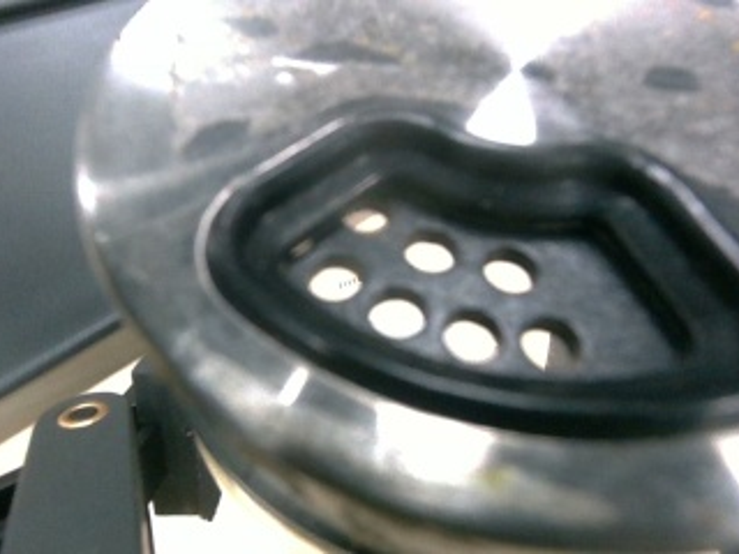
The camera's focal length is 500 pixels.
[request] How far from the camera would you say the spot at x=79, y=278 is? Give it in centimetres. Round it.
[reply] 18
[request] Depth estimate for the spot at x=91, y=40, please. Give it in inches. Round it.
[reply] 11
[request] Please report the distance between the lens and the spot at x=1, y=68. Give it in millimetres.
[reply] 247
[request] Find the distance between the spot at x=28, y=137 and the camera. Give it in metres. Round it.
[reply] 0.22
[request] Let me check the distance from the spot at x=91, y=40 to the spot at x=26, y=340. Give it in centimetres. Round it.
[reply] 19
